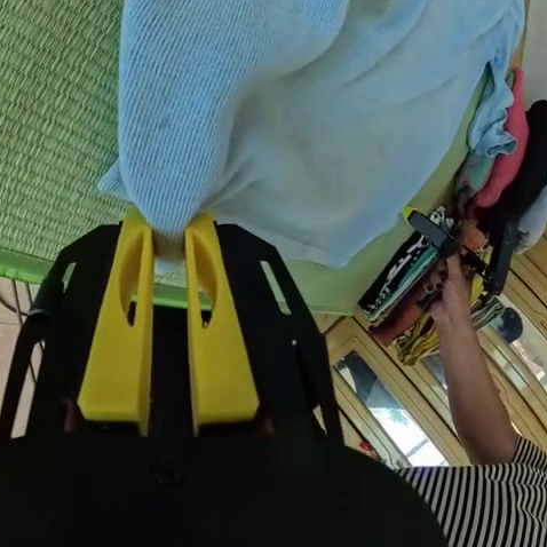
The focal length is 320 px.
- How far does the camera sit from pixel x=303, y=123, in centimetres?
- ~24.2 cm.
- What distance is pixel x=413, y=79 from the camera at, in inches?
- ~12.1 in.
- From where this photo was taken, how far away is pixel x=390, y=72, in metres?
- ~0.277 m.
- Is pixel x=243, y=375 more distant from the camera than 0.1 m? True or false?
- False.
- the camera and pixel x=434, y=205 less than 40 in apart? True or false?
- True.
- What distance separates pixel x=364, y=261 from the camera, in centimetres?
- ~67.8 cm.
